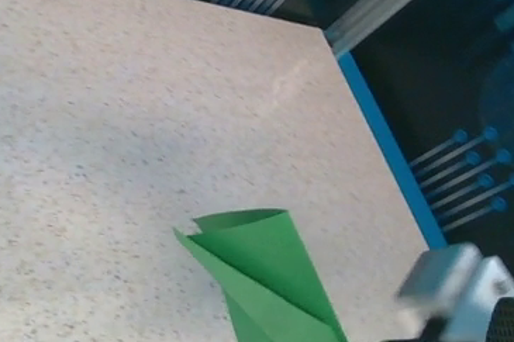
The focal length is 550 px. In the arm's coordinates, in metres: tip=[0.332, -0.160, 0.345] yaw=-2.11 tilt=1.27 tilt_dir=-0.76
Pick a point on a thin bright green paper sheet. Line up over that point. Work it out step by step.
Thin bright green paper sheet: pixel (292, 339)
Going straight down, the gripper lands: below the picture
Error right in the picture ≈ 0.156 m
Error up in the picture ≈ 0.076 m
Picture right, in the arm's axes = (cos(yaw), sin(yaw)) = (cos(-2.11), sin(-2.11)) = (-0.513, -0.858)
Picture up, in the arm's axes = (-sin(yaw), cos(yaw)) = (0.858, -0.513)
Move = error right × picture right + error up × picture up = 0.156 × (-0.513, -0.858) + 0.076 × (0.858, -0.513) = (-0.015, -0.173) m
Goal = tip + move = (0.332, -0.160) + (-0.015, -0.173) = (0.317, -0.333) m
Distance to move = √((-0.015)² + (-0.173)²) = 0.174 m
Lined up already (within 0.02 m)? 0.174 ≥ 0.02, so no
